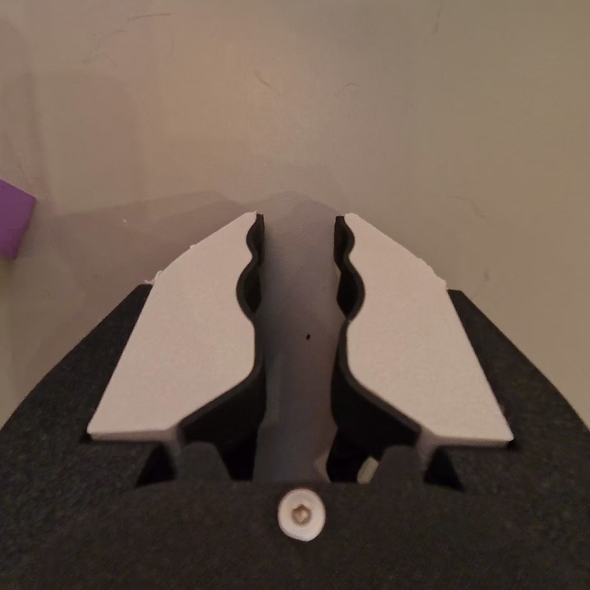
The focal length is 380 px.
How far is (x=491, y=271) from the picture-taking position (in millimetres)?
143

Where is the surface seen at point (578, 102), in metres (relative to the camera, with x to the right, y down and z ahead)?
(0.116, -0.079, 0.146)

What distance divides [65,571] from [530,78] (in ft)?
0.65

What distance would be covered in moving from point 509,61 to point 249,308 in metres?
0.15

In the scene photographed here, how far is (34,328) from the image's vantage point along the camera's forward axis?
143 mm

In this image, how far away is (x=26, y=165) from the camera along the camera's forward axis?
14.7cm

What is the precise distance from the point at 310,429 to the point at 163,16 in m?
0.18

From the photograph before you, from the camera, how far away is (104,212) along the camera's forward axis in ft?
0.48

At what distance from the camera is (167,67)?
0.490 ft

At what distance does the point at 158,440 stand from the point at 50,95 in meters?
0.15

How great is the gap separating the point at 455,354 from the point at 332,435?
0.243ft

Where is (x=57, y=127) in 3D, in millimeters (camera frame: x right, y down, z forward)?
(-95, -68, 148)

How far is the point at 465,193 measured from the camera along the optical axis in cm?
14.5

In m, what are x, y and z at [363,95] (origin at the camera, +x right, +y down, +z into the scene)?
(0.028, -0.082, 0.148)

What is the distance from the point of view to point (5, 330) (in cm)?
14.3

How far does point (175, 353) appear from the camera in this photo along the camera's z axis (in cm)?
7.8

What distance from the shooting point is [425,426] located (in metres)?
0.07
